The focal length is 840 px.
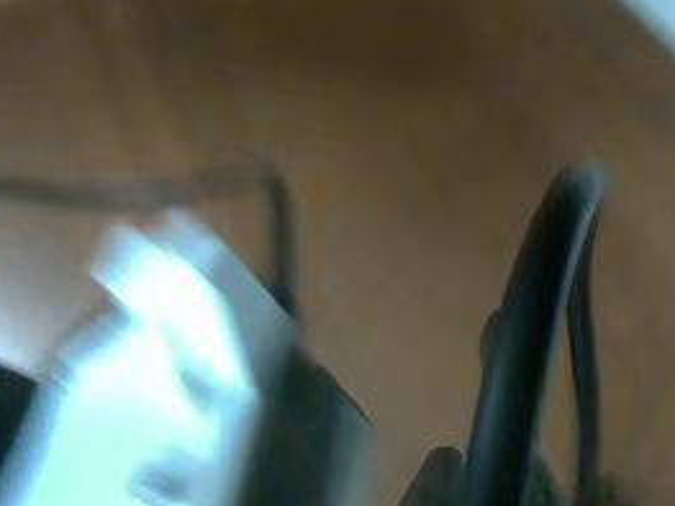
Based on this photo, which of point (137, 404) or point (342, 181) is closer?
point (137, 404)

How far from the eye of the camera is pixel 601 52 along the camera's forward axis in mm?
718

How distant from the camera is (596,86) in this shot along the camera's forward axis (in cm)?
69.9

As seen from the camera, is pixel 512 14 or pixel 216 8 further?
pixel 216 8

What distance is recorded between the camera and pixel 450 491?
0.082m

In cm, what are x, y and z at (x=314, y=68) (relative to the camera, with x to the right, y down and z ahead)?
(-1.9, -16.9, 76.8)

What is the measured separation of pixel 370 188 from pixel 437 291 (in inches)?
4.39

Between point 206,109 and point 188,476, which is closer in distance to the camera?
point 188,476

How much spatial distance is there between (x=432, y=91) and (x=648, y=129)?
19.1 cm

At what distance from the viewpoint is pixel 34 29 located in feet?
2.816

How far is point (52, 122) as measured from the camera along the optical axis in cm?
78.5

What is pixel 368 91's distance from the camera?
0.741m

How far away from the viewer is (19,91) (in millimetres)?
813

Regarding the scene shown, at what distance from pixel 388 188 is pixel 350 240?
5.5cm

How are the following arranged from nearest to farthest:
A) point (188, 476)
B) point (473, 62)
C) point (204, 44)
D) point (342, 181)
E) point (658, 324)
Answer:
1. point (188, 476)
2. point (658, 324)
3. point (342, 181)
4. point (473, 62)
5. point (204, 44)

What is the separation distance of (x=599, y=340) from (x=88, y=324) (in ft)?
1.227

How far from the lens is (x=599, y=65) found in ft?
2.327

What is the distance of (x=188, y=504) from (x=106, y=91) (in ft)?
2.262

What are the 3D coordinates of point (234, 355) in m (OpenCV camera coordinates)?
(-0.018, 0.019, 0.164)

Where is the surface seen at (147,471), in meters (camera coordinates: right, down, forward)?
(-0.034, 0.040, 0.166)

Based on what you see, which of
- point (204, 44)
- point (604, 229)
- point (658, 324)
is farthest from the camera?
point (204, 44)

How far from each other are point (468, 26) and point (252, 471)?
0.671 metres

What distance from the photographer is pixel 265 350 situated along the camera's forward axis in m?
0.167
